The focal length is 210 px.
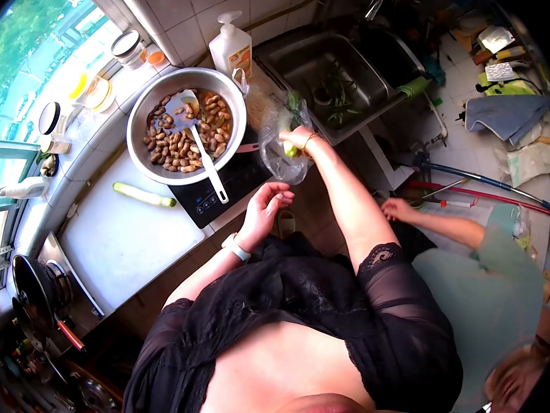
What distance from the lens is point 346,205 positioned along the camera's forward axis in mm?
380

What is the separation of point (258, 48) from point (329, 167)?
542 millimetres

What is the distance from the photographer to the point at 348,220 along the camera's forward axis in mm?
375

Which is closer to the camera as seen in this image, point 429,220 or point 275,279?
point 275,279

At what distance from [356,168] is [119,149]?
1.65 m

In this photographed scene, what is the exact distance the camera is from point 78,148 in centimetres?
43.1

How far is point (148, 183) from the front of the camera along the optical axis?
567 millimetres

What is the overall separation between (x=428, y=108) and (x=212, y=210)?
129.4 cm

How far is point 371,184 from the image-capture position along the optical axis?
63.32 inches

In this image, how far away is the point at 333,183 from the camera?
402 millimetres

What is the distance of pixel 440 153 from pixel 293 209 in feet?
3.64

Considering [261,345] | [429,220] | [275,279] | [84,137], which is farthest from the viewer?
[429,220]

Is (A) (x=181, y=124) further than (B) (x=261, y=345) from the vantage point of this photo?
Yes

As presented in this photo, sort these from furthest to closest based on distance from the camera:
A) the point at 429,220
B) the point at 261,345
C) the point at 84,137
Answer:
the point at 429,220 > the point at 84,137 > the point at 261,345

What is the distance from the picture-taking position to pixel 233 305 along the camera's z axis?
256mm

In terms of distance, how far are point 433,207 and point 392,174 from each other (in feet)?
1.43

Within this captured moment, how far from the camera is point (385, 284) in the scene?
9.84 inches

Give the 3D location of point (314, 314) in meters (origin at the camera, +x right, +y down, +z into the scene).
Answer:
(0.053, 0.137, 0.243)

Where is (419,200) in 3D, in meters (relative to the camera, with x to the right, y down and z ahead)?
(1.106, -0.059, 1.331)

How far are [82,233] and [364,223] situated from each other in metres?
0.94

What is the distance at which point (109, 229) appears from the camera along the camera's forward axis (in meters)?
0.58

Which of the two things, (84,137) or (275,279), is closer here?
(275,279)

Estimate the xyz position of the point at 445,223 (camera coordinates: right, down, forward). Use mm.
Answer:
(590, 47, 544)
